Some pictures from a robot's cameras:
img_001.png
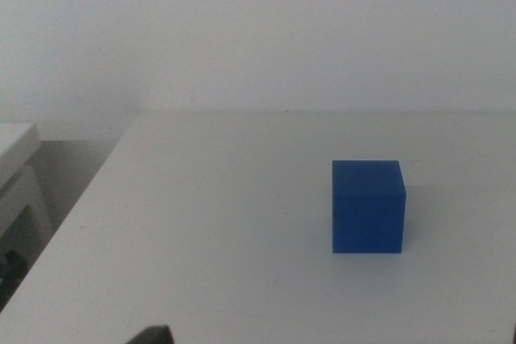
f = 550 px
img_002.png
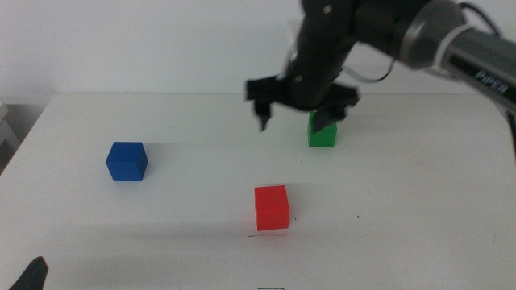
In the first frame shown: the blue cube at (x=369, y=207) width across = 2 inches
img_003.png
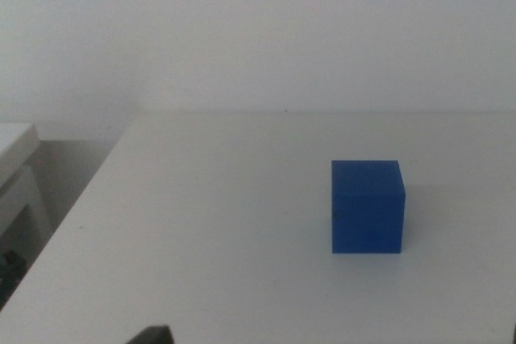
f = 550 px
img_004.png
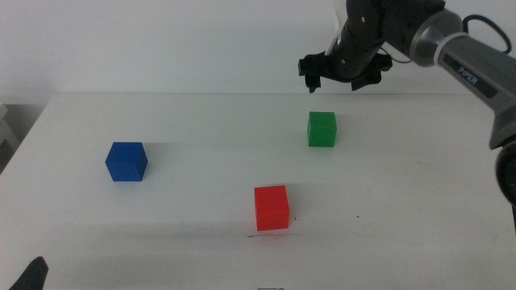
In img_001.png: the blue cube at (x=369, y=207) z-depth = 15 inches
